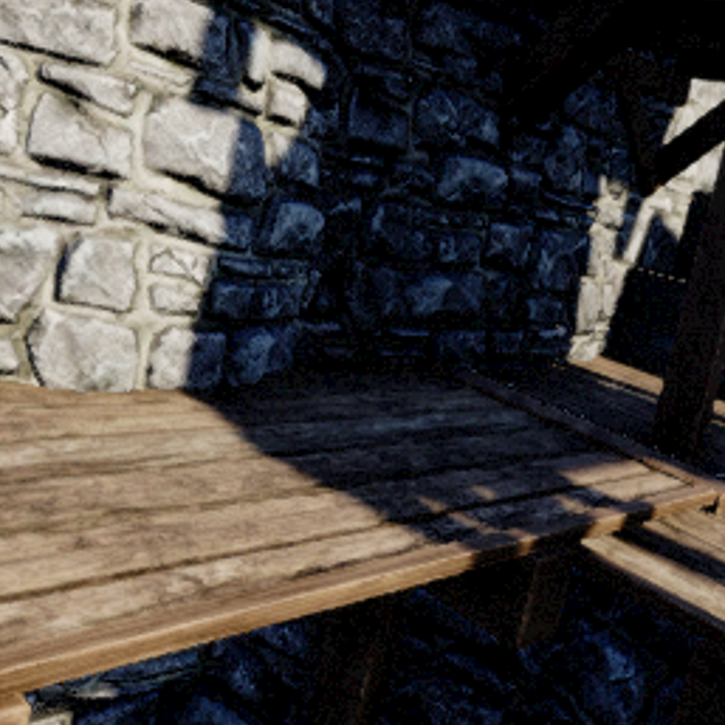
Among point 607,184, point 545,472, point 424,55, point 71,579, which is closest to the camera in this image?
point 71,579

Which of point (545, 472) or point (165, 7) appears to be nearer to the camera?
point (165, 7)

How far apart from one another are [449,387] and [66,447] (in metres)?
3.09

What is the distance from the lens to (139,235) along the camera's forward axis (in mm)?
5071

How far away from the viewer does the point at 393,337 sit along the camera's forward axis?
700cm

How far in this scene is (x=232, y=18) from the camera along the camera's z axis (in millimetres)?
5121

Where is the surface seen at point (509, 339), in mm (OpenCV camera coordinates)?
(1359, -228, 8055)

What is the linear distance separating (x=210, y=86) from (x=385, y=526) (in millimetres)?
2660

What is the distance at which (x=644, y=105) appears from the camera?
349 inches

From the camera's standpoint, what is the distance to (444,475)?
4.79 m

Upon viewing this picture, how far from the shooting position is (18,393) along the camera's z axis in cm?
480

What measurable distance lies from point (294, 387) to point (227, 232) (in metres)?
1.10

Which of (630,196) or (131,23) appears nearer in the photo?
(131,23)

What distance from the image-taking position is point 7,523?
3482 millimetres

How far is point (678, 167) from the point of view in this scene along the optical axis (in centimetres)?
906

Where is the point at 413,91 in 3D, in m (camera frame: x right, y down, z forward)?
(0.41, -2.05, 6.62)

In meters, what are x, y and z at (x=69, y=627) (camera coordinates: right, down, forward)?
(-0.84, 0.77, 2.91)

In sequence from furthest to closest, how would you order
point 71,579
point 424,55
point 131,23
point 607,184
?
point 607,184 → point 424,55 → point 131,23 → point 71,579

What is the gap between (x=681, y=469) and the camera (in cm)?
560

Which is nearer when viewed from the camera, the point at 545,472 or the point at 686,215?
the point at 545,472

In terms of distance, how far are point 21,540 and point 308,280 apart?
3265mm

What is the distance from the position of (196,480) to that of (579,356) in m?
5.87

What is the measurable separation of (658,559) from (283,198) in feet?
10.3
